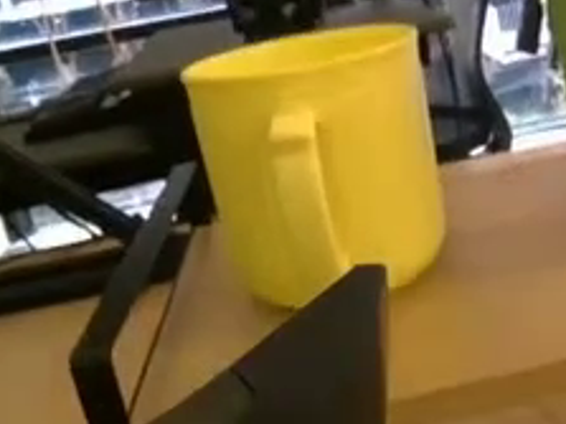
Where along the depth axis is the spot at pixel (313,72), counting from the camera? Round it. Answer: 26 cm
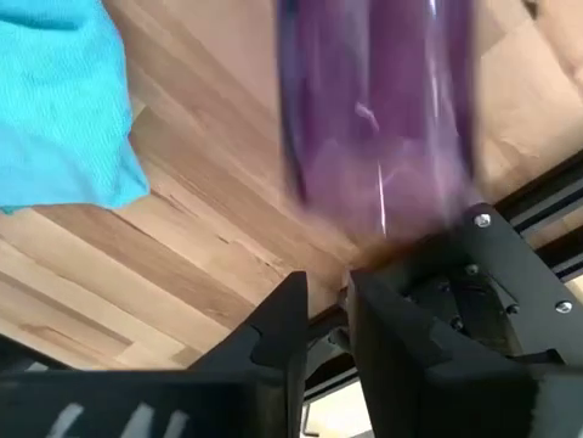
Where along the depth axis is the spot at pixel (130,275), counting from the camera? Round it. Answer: 33 cm
